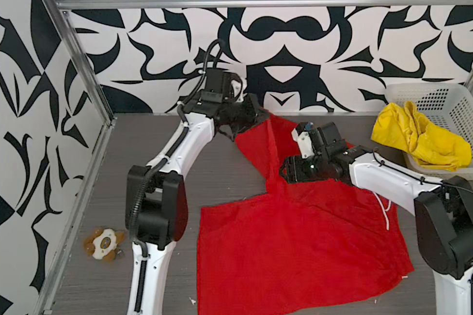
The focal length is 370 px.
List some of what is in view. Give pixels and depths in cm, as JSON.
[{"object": "brown white paw toy", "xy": [104, 244], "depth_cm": 90.5}]
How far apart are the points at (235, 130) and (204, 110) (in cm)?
19.1
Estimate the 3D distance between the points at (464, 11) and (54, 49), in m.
1.128
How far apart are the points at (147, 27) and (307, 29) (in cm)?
45.6
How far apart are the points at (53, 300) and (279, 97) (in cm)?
85.1
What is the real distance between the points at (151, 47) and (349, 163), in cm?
71.1
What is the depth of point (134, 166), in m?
0.622
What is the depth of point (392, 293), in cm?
85.7
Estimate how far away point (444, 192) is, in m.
0.581
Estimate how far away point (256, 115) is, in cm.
89.5
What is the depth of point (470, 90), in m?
1.182
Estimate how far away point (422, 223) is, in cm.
55.4
